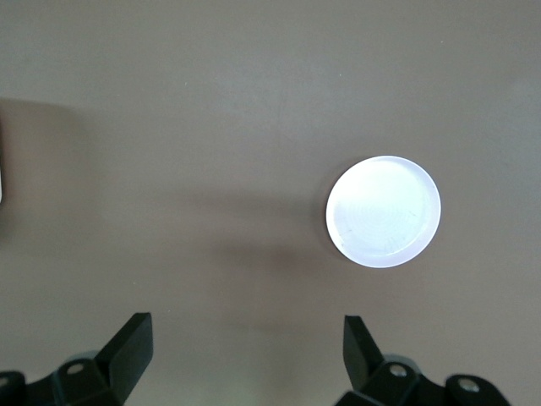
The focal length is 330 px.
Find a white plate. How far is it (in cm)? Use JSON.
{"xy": [384, 205], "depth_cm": 54.0}
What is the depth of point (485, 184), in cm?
53.7
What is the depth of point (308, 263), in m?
0.566
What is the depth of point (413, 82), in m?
0.510
